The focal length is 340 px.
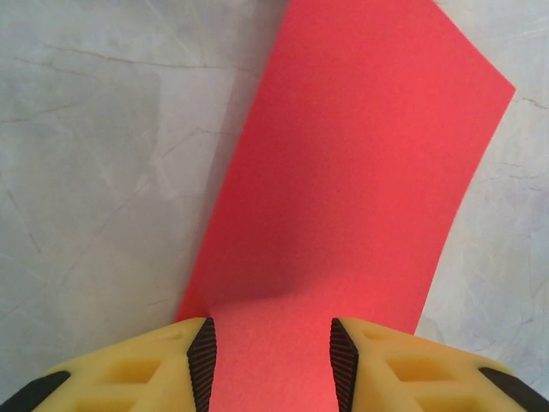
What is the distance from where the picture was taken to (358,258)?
0.373 ft

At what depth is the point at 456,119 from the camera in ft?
0.392

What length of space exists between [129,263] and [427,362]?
6.9cm

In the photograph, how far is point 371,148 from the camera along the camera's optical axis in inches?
4.13

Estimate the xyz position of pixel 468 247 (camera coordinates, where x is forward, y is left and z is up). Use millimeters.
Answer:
(143, -85, -17)

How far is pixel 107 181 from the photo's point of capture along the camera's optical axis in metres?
0.074

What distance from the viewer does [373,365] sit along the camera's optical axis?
2.51 inches

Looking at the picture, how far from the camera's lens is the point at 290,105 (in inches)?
3.51

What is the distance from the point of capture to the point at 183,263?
0.086m

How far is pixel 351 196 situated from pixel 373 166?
0.040 ft

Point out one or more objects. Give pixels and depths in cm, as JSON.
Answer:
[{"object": "red sheet", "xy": [343, 172], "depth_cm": 10.2}]

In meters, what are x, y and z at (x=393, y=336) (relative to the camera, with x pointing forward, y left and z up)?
(0.076, -0.028, -0.029)

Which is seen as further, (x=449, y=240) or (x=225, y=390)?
(x=449, y=240)

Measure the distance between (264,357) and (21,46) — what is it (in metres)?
0.099

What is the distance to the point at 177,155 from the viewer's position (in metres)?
0.079

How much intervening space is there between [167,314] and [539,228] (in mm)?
182

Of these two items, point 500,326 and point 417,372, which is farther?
point 500,326

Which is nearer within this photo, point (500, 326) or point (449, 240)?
point (449, 240)
